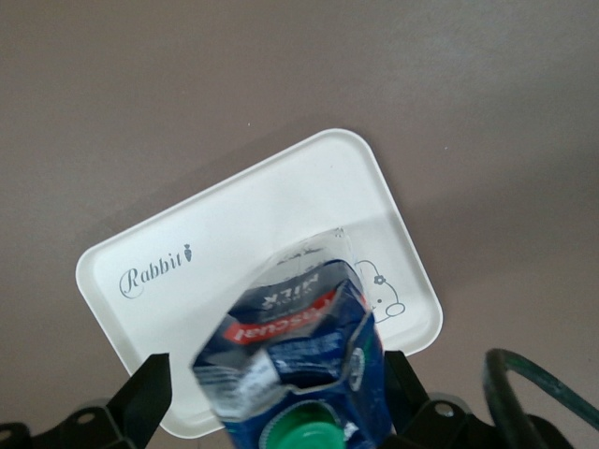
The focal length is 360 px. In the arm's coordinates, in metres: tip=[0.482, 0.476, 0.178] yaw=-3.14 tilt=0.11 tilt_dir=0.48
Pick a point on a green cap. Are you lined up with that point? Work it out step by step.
Green cap: at (309, 426)
Spot straight below the gripper: (278, 357)
Offset right in the picture ≈ 0.017 m
Offset up in the picture ≈ -0.001 m
Picture right, in the arm's axes = (cos(yaw), sin(yaw)) = (cos(-3.14), sin(-3.14)) = (-1.000, -0.002)
Picture up, in the arm's axes = (-sin(yaw), cos(yaw)) = (0.002, -1.000)
Move = offset right × picture right + offset up × picture up = 0.017 × (-1.000, -0.002) + (-0.001) × (0.002, -1.000) = (-0.017, 0.001) m
Target = tip + move = (0.482, 0.476) + (-0.017, 0.001) = (0.465, 0.477) m
Distance to move = √((-0.017)² + 0.001²) = 0.017 m
Lined up (within 0.02 m)? 0.017 < 0.02, so yes
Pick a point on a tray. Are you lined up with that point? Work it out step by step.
Tray: at (159, 284)
Spot straight below the gripper: (278, 357)
Offset right in the picture ≈ -0.140 m
Offset up in the picture ≈ -0.025 m, ignoring height (the point only appears above the landing spot because of the viewpoint)
Picture right, in the arm's axes = (cos(yaw), sin(yaw)) = (cos(-3.14), sin(-3.14)) = (-1.000, -0.002)
Picture up, in the arm's axes = (-sin(yaw), cos(yaw)) = (0.002, -1.000)
Move = offset right × picture right + offset up × picture up = -0.140 × (-1.000, -0.002) + (-0.025) × (0.002, -1.000) = (0.140, 0.025) m
Target = tip + move = (0.482, 0.476) + (0.140, 0.025) = (0.622, 0.501) m
Distance to move = √(0.140² + 0.025²) = 0.142 m
Lined up (within 0.02 m)? 0.142 ≥ 0.02, so no
